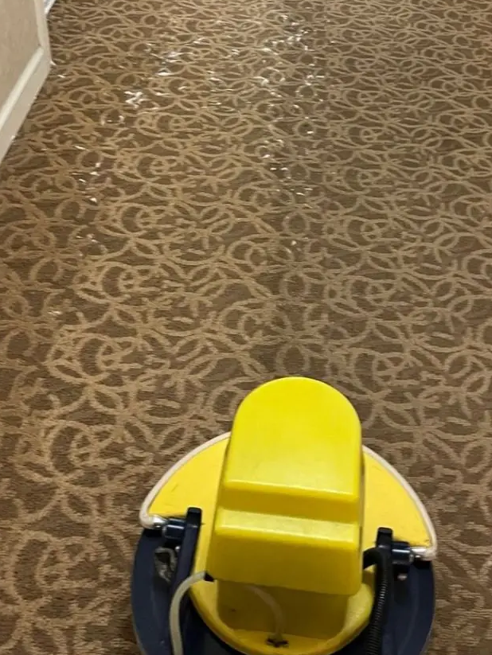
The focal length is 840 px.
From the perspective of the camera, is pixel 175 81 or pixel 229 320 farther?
pixel 175 81

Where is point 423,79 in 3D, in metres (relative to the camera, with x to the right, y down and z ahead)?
(0.51, -0.71, 2.39)

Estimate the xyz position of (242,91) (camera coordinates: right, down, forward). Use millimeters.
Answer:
(-10, -655, 2316)

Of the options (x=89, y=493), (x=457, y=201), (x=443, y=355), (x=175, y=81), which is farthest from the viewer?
(x=175, y=81)

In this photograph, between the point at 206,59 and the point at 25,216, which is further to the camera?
the point at 206,59

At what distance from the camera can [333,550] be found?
0.85m

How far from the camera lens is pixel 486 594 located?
1.21m

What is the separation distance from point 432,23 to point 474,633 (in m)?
2.09

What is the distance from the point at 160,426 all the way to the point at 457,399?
53cm

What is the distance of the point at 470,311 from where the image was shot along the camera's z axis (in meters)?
1.67

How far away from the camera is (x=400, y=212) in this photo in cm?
192

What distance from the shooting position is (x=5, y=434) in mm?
1405

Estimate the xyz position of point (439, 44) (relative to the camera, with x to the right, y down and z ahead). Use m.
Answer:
(0.60, -0.88, 2.57)

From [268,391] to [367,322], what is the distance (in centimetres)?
69

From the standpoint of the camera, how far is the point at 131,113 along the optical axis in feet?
7.23

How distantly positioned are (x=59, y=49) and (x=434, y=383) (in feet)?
5.16

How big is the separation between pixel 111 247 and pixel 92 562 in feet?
2.46

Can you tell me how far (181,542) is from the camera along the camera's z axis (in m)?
1.05

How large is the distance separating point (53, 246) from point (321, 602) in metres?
1.07

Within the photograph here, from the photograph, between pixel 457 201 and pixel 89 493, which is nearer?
pixel 89 493

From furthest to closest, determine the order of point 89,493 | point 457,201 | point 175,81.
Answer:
point 175,81 → point 457,201 → point 89,493

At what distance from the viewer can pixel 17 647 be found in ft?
3.74

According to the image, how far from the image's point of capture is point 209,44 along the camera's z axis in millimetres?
2523
